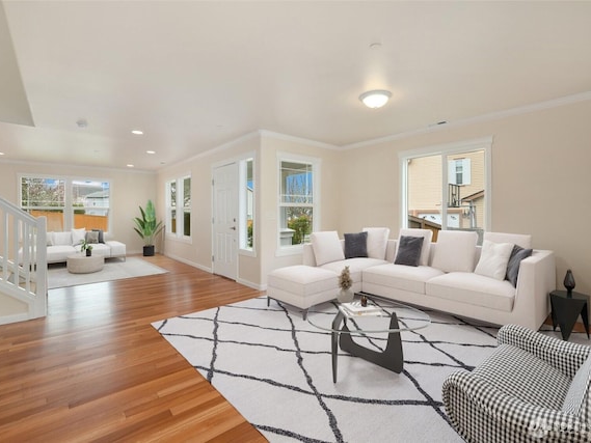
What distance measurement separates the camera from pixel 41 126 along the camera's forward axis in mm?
4316

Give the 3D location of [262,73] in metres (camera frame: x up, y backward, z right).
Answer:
(1.37, -2.77, -0.31)

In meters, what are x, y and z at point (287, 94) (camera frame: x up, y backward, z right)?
(1.38, -3.27, -0.09)

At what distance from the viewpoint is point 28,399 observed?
1.92 meters

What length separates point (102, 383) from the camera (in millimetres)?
2108

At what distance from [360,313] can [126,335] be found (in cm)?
227

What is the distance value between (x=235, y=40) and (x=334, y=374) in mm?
2528

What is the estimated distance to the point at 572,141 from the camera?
3407 mm

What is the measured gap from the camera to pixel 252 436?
5.32 ft

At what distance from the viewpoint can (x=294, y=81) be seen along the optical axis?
2.94 m

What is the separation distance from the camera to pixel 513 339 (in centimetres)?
169

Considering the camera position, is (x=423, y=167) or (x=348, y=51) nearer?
(x=348, y=51)

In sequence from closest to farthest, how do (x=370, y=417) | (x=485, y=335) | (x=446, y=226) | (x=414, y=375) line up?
(x=370, y=417)
(x=414, y=375)
(x=485, y=335)
(x=446, y=226)

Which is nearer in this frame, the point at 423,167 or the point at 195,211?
the point at 423,167

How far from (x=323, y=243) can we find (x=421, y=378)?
2.40m

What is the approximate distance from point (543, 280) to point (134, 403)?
144 inches

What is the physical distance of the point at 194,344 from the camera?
2.72 metres

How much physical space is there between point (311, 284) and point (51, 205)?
763 cm

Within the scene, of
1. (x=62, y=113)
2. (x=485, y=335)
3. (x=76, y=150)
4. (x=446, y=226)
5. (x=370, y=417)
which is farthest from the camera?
(x=76, y=150)

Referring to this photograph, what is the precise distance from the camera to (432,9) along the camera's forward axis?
194 cm

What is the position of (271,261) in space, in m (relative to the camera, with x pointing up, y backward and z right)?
(-0.65, -4.85, -0.39)

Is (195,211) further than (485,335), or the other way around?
(195,211)

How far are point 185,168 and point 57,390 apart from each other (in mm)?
5659
